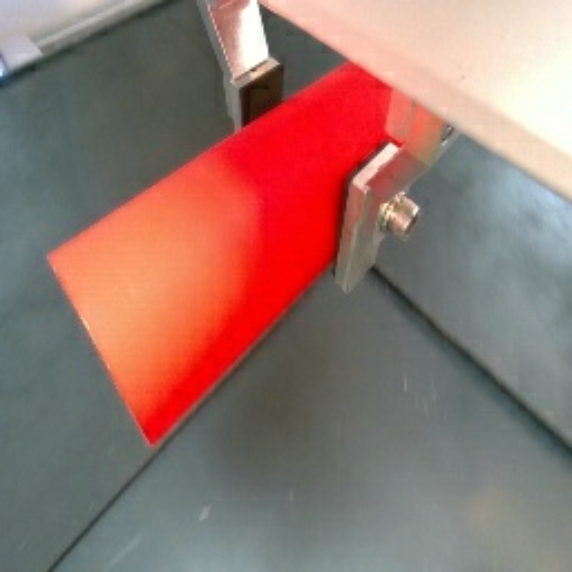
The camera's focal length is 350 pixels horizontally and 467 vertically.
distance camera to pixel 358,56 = 8 cm
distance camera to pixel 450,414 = 29 cm
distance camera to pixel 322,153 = 13 cm
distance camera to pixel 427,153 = 11 cm
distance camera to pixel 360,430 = 29 cm
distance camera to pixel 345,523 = 26 cm
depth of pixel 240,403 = 29 cm
